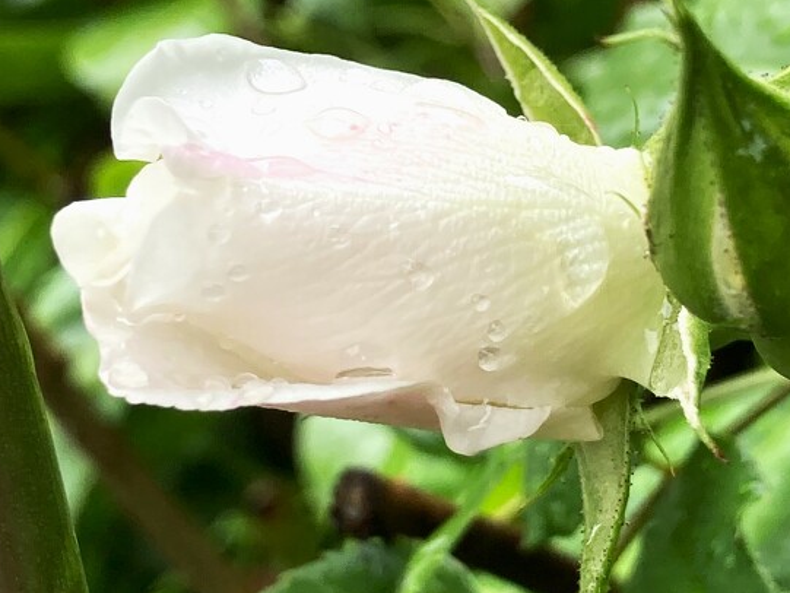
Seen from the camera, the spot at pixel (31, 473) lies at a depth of 0.126 metres.
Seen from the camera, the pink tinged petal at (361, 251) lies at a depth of 0.133 metres.
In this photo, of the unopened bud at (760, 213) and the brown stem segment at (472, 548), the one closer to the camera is the unopened bud.
